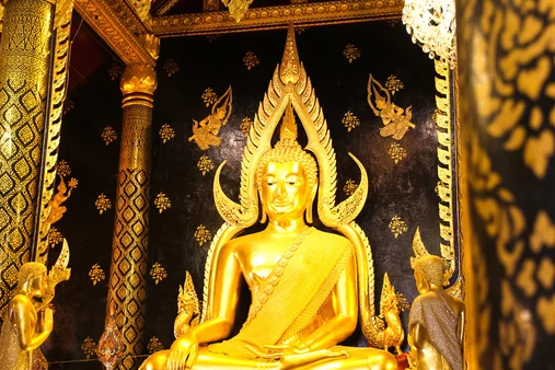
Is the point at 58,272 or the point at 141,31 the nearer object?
the point at 58,272

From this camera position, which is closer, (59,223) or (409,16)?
(409,16)

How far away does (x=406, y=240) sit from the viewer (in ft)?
17.9

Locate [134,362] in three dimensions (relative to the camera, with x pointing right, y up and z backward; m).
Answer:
(-1.08, -1.34, -5.47)

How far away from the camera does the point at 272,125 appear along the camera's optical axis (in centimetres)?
581

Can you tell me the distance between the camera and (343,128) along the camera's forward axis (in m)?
5.83

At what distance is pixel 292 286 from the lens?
5324mm

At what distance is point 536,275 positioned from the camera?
17.1 inches

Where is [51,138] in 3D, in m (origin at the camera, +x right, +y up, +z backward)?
(-1.32, 0.27, -4.26)

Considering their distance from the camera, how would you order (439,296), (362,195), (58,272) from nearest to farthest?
(439,296) < (58,272) < (362,195)

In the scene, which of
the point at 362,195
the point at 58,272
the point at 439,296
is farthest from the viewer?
the point at 362,195

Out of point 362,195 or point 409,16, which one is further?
point 362,195

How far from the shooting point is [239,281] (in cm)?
556

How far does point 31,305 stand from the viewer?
12.1 feet

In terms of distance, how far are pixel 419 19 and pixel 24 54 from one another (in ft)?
7.52

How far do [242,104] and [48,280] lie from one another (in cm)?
261

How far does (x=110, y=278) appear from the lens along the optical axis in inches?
224

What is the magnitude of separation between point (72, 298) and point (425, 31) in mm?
3431

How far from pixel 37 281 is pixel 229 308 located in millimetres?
1930

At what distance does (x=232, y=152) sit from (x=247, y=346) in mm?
1742

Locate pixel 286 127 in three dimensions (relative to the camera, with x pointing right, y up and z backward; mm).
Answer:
(70, 457, -5787)

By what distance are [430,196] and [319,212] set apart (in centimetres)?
87

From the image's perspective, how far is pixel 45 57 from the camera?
168 inches
